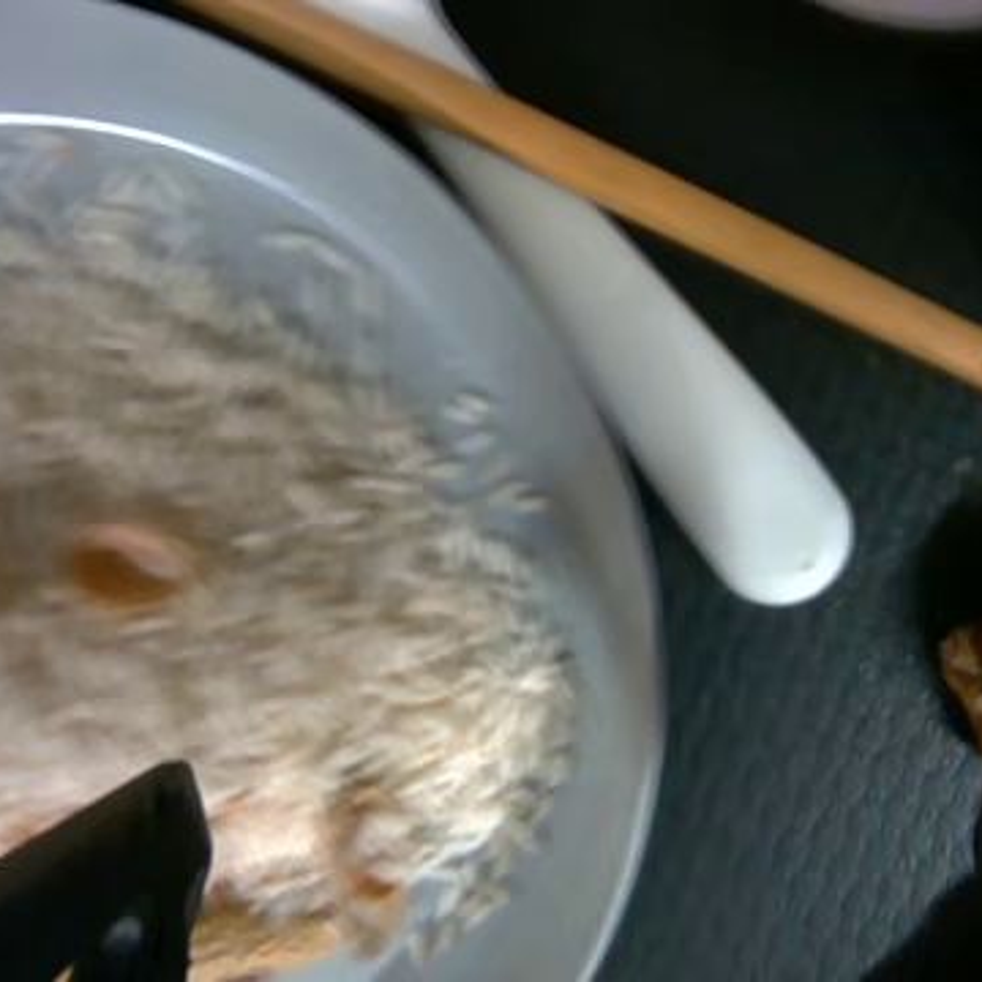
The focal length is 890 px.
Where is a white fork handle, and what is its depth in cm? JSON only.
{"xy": [726, 462], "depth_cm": 13.1}
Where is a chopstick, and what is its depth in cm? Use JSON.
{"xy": [647, 195], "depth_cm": 12.2}
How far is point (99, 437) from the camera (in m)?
0.123
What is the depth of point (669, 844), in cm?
14.7
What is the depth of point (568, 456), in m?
0.133
